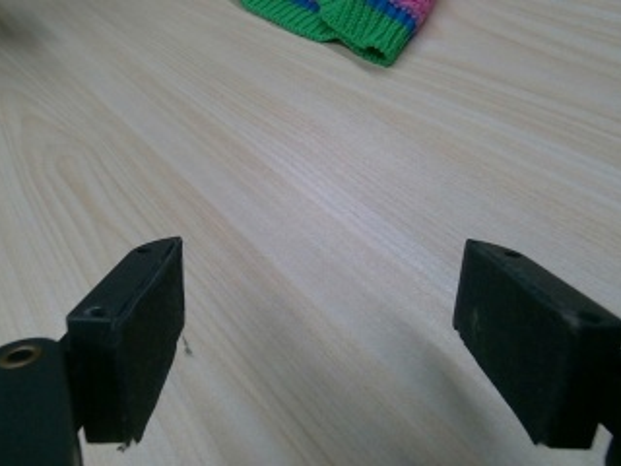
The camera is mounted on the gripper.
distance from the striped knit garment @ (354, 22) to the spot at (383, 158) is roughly 3.0 inches
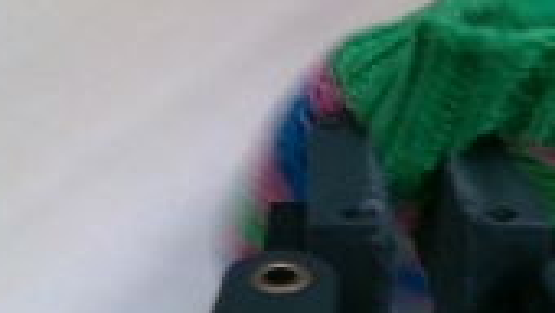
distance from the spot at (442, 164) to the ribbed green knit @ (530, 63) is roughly 0.7 inches
